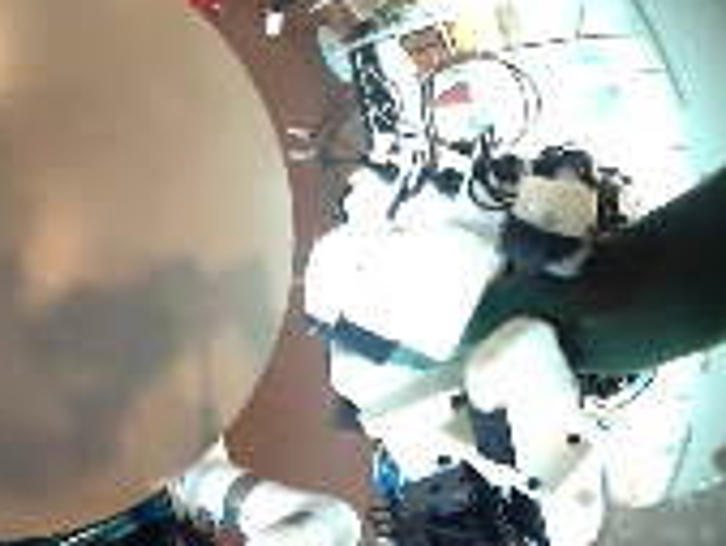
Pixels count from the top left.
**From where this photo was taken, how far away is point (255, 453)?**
146.6 centimeters

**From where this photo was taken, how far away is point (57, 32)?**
23.5 centimeters

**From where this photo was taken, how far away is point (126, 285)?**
33.3 centimeters

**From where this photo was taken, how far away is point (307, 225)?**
206.9 centimeters

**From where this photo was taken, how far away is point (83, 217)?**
28.6 centimeters

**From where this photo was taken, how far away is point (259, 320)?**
55.4 centimeters

